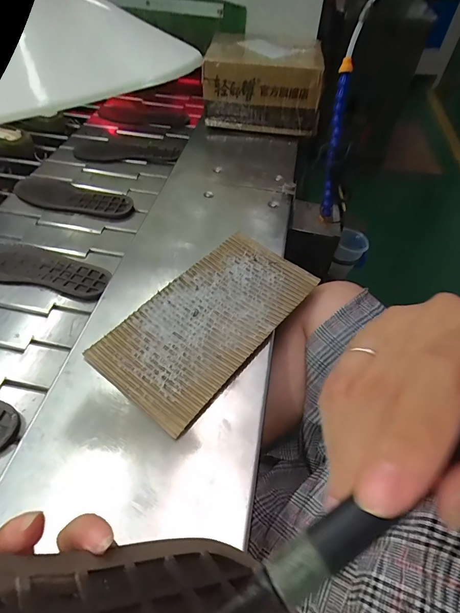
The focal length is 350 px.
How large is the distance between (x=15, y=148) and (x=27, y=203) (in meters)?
0.205

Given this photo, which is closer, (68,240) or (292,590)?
(292,590)

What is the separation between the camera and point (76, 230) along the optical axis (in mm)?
659

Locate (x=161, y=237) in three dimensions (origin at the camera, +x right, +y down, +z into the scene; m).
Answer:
(-0.114, -0.116, 0.594)

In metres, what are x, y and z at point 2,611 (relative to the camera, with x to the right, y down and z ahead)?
(-0.070, 0.094, 0.110)

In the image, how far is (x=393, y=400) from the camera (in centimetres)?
10.6

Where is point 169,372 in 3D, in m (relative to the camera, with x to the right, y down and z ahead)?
(-0.072, 0.078, 0.421)

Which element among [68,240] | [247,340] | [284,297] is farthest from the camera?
[68,240]

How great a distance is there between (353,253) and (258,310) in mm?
359

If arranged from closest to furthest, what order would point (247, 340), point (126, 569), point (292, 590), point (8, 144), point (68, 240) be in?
point (292, 590) → point (126, 569) → point (247, 340) → point (68, 240) → point (8, 144)

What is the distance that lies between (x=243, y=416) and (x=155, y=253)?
298 mm

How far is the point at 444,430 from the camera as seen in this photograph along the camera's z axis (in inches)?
3.79

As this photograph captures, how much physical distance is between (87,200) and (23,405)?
1.381 ft

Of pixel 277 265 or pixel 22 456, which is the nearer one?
pixel 22 456

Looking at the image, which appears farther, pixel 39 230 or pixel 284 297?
pixel 39 230

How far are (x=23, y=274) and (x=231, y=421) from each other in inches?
16.40

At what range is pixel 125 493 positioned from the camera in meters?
0.341

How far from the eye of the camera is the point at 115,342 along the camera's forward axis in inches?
17.57

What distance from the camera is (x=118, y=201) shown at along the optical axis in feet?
2.269

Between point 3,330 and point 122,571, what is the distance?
46.6 centimetres

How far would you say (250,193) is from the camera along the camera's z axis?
0.682m

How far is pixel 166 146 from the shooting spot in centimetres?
84.2

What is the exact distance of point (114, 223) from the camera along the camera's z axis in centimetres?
66.5
